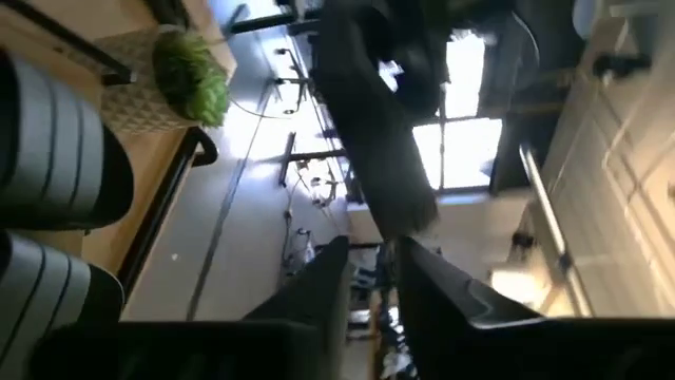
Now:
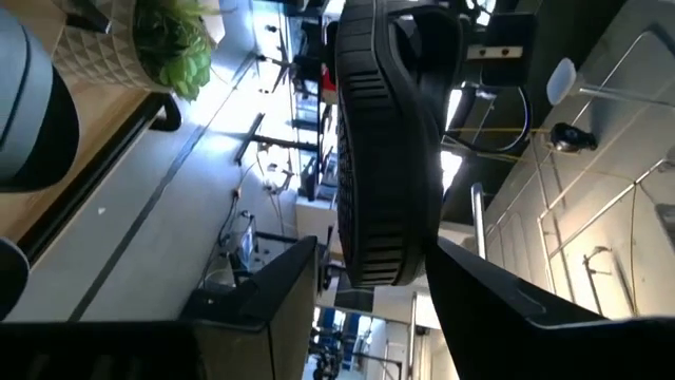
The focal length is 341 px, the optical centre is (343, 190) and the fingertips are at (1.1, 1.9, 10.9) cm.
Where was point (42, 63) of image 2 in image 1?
[92, 119]
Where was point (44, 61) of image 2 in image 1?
[93, 117]
